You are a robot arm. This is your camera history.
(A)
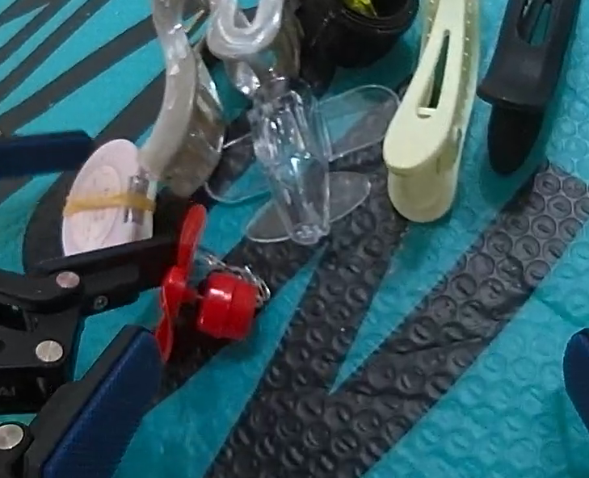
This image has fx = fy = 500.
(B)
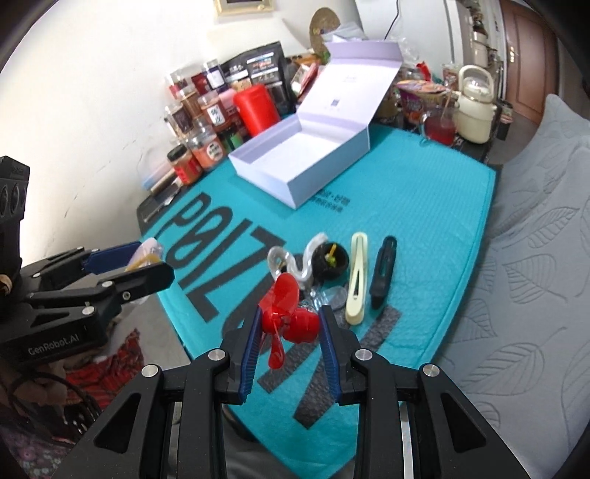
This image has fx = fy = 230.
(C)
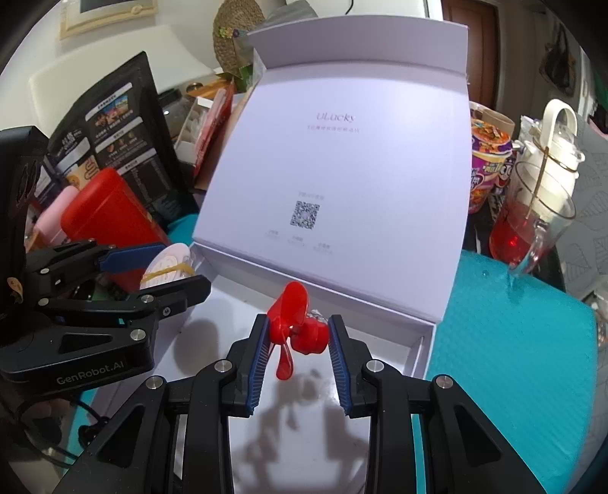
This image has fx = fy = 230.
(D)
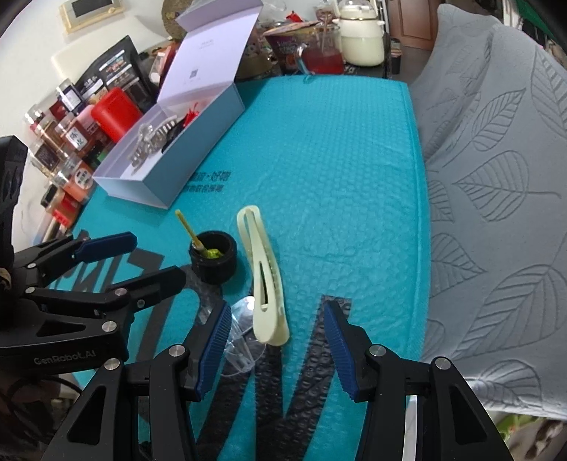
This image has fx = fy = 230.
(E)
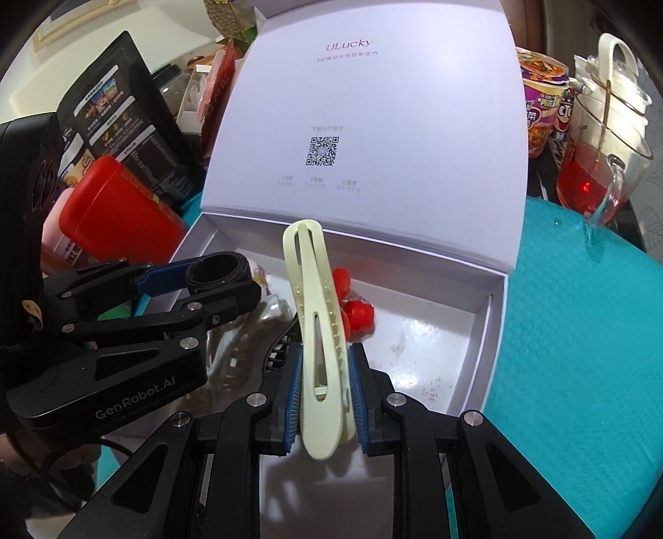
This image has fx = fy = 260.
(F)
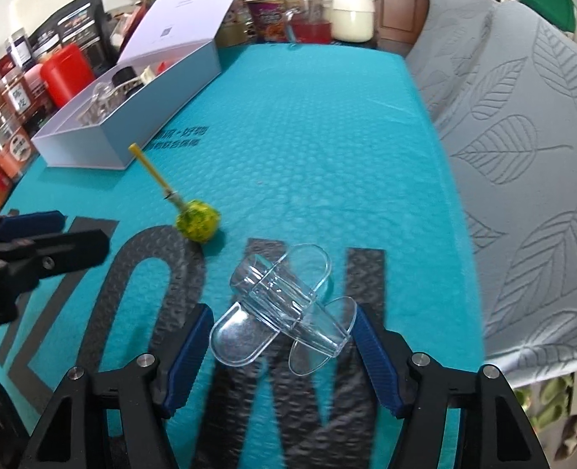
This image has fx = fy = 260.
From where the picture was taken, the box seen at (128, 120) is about eight inches away.
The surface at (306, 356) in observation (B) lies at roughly ten inches from the camera.
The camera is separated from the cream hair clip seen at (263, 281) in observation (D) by seven inches.
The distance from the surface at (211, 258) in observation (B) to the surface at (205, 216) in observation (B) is five inches.
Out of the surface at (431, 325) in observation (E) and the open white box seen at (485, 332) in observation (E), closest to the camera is the open white box seen at (485, 332) in observation (E).
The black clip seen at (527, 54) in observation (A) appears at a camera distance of five inches.
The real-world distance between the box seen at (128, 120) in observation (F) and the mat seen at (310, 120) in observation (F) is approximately seven inches.
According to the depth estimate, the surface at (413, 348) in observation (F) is five inches from the camera.
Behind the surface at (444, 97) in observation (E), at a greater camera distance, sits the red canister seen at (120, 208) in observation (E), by three inches.
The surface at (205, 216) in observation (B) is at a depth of eighteen inches.
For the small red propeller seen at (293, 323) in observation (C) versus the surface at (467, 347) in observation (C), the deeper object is the surface at (467, 347) in observation (C).
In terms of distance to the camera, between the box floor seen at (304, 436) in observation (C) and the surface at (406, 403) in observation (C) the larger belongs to the box floor seen at (304, 436) in observation (C).
